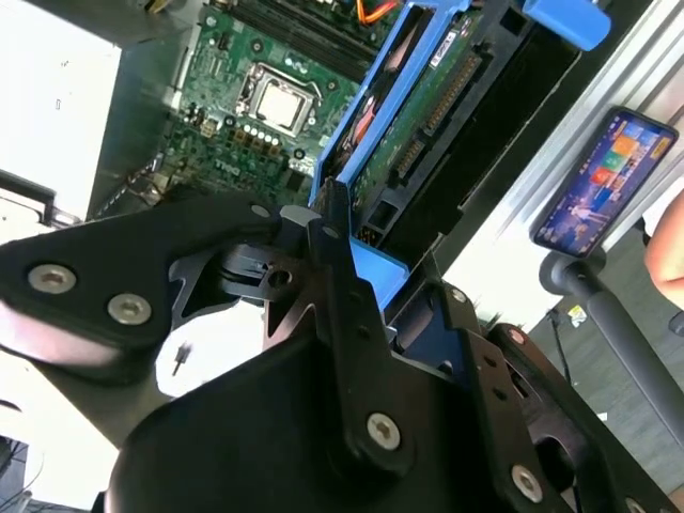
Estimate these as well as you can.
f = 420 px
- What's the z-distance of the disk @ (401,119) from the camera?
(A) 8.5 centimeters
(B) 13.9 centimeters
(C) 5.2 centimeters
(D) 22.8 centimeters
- B
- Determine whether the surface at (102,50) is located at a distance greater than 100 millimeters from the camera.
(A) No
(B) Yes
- B
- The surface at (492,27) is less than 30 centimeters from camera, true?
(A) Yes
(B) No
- A
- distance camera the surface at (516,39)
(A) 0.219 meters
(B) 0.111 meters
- B
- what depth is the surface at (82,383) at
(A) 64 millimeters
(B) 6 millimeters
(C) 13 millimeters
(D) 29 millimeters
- A
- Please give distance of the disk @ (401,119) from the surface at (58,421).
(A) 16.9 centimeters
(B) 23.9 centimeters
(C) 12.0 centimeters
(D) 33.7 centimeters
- C
